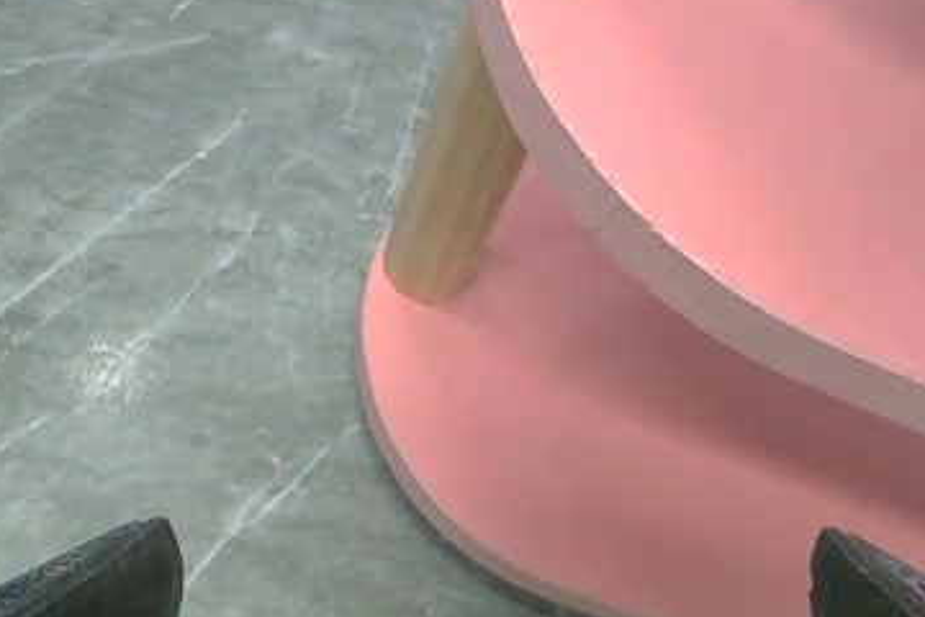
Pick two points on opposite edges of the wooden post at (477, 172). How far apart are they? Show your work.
Physical span ~ 2.8 cm
Edges: (417, 153), (513, 184)
Span in the image = sqrt((513 - 417)**2 + (184 - 153)**2) = 101 px
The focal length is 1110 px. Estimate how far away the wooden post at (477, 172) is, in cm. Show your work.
Distance = focal length * physical span / span in the image = 1110 * 2.8 / 101 = 30.8 cm
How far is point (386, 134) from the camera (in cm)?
42.3
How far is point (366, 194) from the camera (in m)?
0.410
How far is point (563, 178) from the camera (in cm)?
20.2
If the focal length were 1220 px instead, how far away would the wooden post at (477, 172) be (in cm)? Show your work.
Distance = focal length * physical span / span in the image = 1220 * 2.8 / 101 = 33.8 cm
